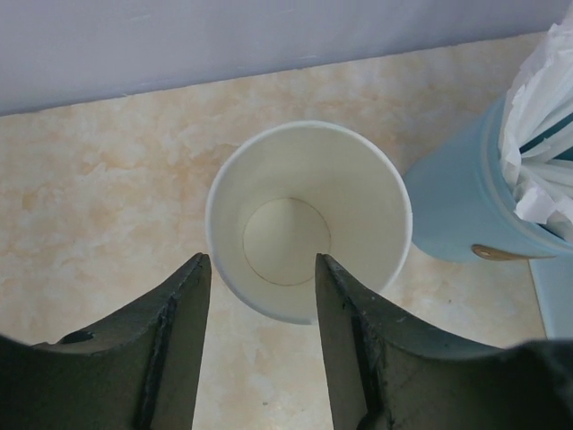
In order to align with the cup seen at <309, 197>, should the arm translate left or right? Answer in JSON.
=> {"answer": "right"}
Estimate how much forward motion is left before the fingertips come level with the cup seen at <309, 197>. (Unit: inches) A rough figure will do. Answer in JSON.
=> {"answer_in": 4}
